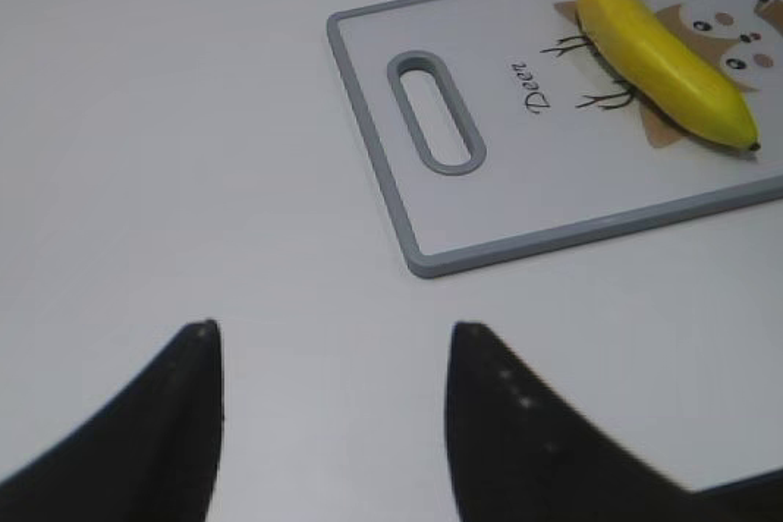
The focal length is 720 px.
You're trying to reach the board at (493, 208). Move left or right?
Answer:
Right, no doubt.
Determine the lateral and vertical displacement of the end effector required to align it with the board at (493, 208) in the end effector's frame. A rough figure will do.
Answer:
Move the gripper 9 cm to the right and 8 cm down.
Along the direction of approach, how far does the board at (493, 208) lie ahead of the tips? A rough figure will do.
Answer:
It's 27 cm.
